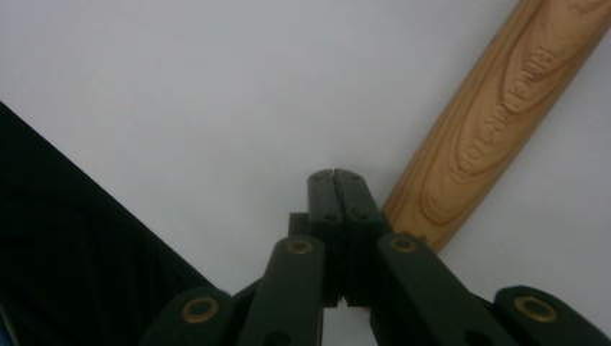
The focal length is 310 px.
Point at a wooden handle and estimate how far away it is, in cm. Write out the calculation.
Location: (542, 46)
Edge pixels: (461, 87), (530, 135)
Size in pixels = √((530 − 461)² + (135 − 87)²) = 84 px
True size ≈ 2.9 cm
Distance from the camera = focal length × true size ÷ size in pixels = 310 × 2.9 ÷ 84 = 10.7 cm
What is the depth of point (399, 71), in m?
0.127
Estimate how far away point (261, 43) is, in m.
0.139
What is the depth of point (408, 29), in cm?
12.5
